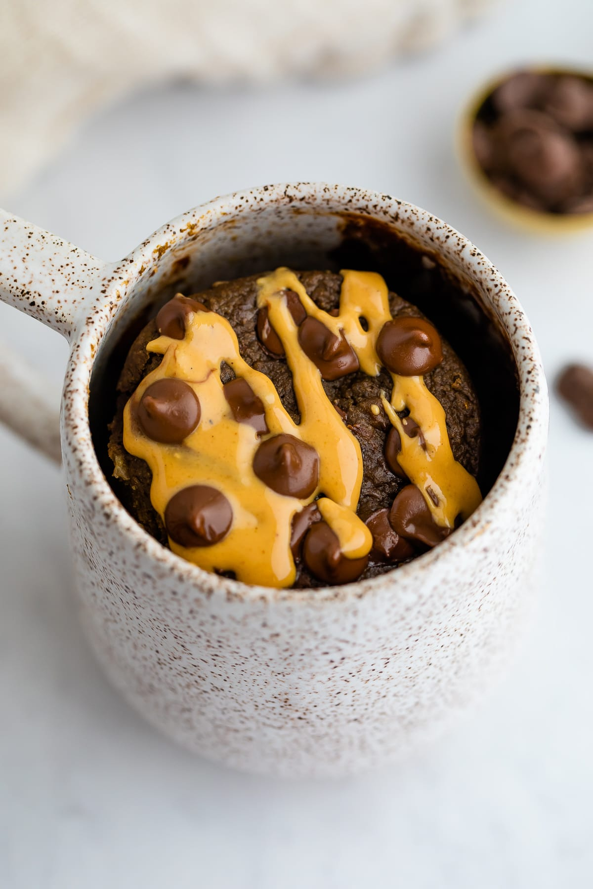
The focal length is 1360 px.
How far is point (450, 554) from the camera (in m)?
0.23
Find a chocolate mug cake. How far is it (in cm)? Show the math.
Location: (295, 430)
Opposite edges: (116, 414), (479, 444)
Apparent size = √((479 − 116)² + (444 − 414)²) = 364 px
Physical size ≈ 6.8 cm
Distance = focal length × physical size ÷ apparent size = 1360 × 6.8 ÷ 364 = 25.4 cm
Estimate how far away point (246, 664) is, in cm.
24.3
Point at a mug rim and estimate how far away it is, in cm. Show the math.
Location: (347, 204)
Opposite edges: (62, 417), (535, 342)
Apparent size = √((535 − 62)² + (417 − 342)²) = 479 px
Physical size ≈ 8.6 cm
Distance = focal length × physical size ÷ apparent size = 1360 × 8.6 ÷ 479 = 24.4 cm
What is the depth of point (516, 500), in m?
0.24
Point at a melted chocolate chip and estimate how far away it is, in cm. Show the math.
Location: (330, 556)
Opposite edges: (307, 533), (353, 580)
Apparent size = √((353 − 307)² + (580 − 533)²) = 66 px
Physical size ≈ 1.2 cm
Distance = focal length × physical size ÷ apparent size = 1360 × 1.2 ÷ 66 = 24.7 cm
